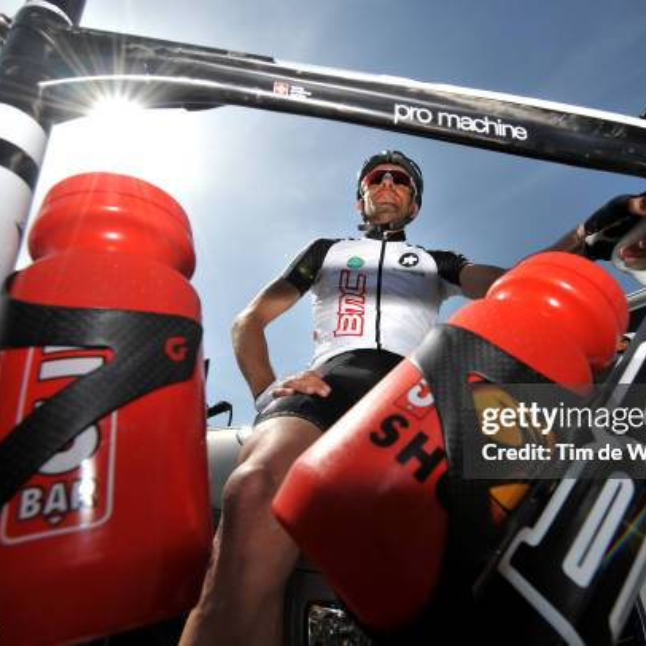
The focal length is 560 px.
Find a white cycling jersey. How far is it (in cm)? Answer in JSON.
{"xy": [373, 291], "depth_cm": 164.9}
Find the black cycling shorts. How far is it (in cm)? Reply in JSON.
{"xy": [342, 387], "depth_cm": 124.3}
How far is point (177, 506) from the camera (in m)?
0.58
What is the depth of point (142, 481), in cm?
57.4
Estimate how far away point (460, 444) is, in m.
0.61
